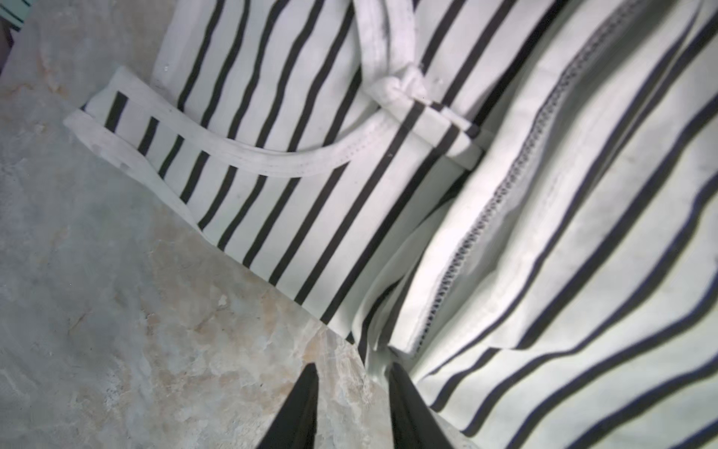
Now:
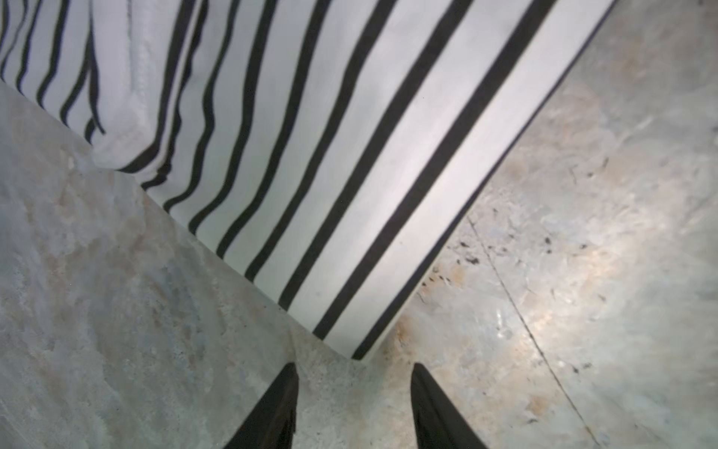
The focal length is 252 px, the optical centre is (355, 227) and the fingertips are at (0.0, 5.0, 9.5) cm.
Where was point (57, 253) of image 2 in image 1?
[176, 371]
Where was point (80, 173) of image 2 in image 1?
[232, 311]
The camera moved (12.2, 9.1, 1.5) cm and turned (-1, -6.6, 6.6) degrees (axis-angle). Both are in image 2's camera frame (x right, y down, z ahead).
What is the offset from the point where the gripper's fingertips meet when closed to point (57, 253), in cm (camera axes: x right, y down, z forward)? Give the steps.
Same point in image 1: (176, 371)
Lens distortion: small
Corrected for the turn = (176, 371) rotated by (1, 6.6, -6.6) degrees = (234, 372)
Shift in x = 234 - 57 = 177 px
Pixels from centre = 234 - 355 = -121 px
Depth = (focal length * move right - pixels from centre * move ahead) / shift = (252 * 12.2 - (-121) * 1.5) / 177 = (3074.4 - (-181.5)) / 177 = 3255.9 / 177 = 18.4 cm
Right of the camera: about -21.9 cm
Down from the camera: about 1.7 cm
From the fingertips = (right, down, depth) - fingertips = (-21.9, 1.7, 18.4) - (0.0, 5.0, 9.5) = (-21.9, -3.3, 8.9) cm
Between the fingers? no
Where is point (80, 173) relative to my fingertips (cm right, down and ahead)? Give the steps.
Same point in image 1: (232, 311)
Lens distortion: small
Corrected for the turn = (232, 311) rotated by (1, 6.6, -6.6) degrees = (276, 314)
Shift in x = 276 - 80 = 196 px
Pixels from centre = 276 - 355 = -79 px
Depth = (focal length * move right - pixels from centre * move ahead) / shift = (252 * 12.2 - (-79) * 1.5) / 196 = (3074.4 - (-118.5)) / 196 = 3192.9 / 196 = 16.3 cm
Right of the camera = (x - centre x) * depth / focal length = (80 - 355) * 16.3 / 252 = -17.8 cm
Down from the camera = (y - centre y) * depth / focal length = (173 - 227) * 16.3 / 252 = -3.5 cm
From the fingertips = (right, down, depth) - fingertips = (-17.8, -3.5, 16.3) - (0.0, 5.0, 9.5) = (-17.8, -8.5, 6.8) cm
Between the fingers? no
